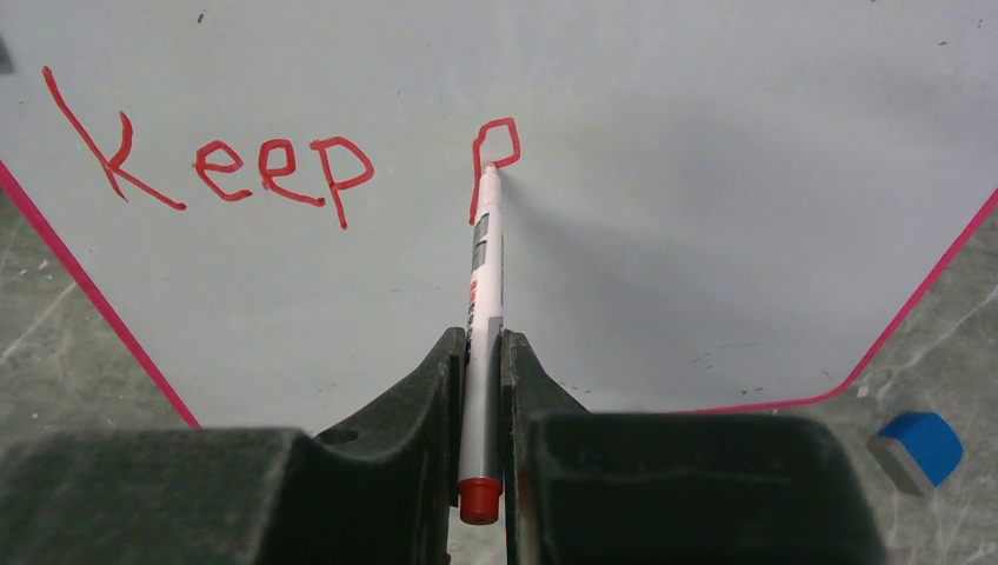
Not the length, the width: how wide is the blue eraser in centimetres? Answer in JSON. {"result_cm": 5.6}
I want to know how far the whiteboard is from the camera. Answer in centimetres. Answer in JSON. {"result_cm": 22.0}
